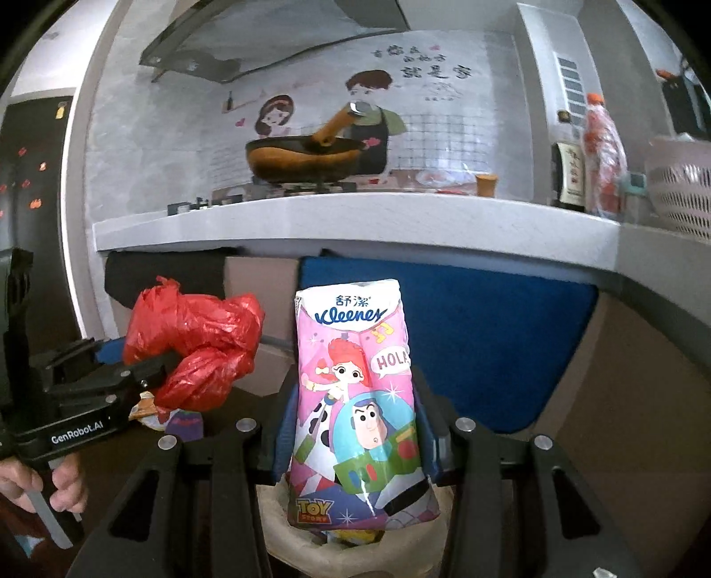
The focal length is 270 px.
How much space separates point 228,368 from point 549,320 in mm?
317

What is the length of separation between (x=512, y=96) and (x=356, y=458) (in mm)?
977

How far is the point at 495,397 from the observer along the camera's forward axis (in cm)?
30.2

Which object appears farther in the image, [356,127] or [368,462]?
[356,127]

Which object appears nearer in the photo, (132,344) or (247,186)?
(132,344)

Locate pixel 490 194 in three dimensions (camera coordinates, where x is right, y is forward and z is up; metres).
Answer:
(0.268, 0.459, 0.210)

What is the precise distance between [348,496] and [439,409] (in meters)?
0.044

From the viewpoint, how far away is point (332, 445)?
0.086 metres

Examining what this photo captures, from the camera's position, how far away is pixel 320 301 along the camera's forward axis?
11.2cm

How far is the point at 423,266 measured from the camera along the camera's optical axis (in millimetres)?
298

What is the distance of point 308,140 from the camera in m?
0.478

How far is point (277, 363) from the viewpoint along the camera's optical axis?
43.7 centimetres

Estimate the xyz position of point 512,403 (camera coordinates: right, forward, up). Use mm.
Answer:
(206, 296, -133)

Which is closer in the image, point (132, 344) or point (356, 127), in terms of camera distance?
point (132, 344)

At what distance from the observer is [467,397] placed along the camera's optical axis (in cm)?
31.8

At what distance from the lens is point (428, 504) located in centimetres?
7.7

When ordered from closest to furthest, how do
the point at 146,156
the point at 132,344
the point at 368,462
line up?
the point at 368,462, the point at 132,344, the point at 146,156

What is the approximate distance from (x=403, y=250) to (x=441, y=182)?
1.906 ft

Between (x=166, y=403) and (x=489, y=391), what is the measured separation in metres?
0.339

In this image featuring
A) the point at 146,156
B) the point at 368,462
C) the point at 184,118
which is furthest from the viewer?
the point at 184,118

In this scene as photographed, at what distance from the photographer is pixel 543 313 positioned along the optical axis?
255 mm

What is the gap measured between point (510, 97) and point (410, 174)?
1.455ft

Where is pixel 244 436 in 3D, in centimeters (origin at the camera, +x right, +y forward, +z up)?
(-3.3, 7.2, -4.1)
